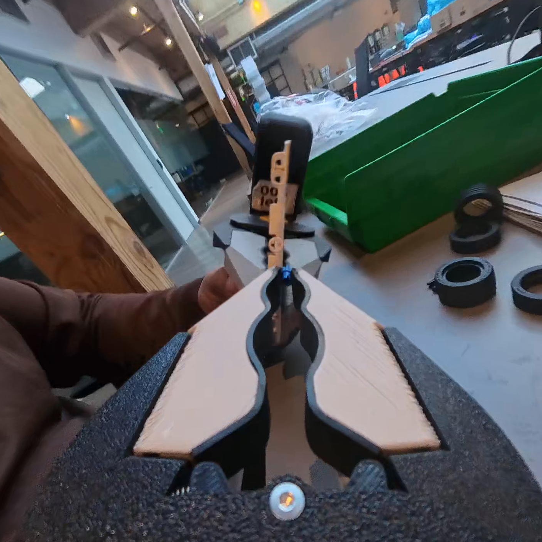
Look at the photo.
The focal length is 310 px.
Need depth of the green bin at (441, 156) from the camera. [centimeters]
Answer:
The camera is 34.6 cm from the green bin at (441, 156).
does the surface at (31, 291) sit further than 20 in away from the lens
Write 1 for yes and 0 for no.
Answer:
0
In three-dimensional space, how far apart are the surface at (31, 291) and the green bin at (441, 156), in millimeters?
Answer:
490 mm or so.
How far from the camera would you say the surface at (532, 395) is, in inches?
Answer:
6.3 in from the camera.
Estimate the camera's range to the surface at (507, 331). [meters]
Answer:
0.203 m or so.
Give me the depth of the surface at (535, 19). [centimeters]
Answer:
I'd say 252.9 cm.
